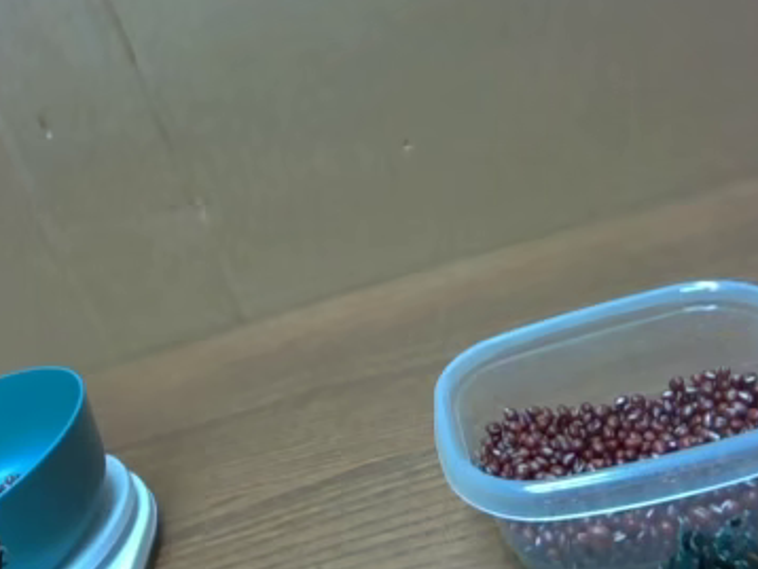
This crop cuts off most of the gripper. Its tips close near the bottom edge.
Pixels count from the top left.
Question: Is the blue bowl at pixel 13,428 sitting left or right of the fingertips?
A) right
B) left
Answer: B)

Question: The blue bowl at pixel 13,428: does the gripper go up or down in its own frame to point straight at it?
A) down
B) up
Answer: A)

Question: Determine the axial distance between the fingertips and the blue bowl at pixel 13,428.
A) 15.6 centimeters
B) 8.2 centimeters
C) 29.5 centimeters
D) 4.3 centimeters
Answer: C)

